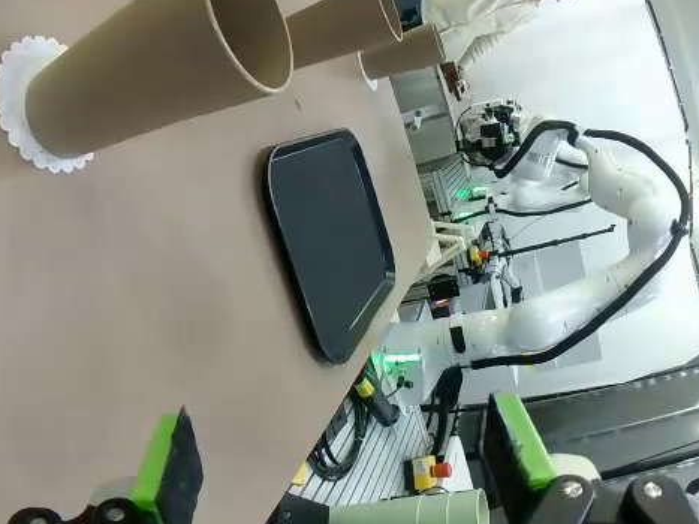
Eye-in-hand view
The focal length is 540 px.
The 3D distance between the spot at [416, 473] and the spot at [312, 222] comes to 748 mm.
The distance from the spot at [147, 514] to the spot at [373, 315] is 698 mm.
The camera is separated from the spot at [276, 163] by 618 mm.
From the lens, the spot at [373, 315] is about 788 mm away.
Relative to the camera, the spot at [166, 384] sits at a depth of 375 mm.
The vector from the spot at [166, 384] to the spot at [621, 20] has a length of 3429 mm.
Of the two, the spot at [621, 20] and the spot at [147, 514], the one nearest the camera is the spot at [147, 514].
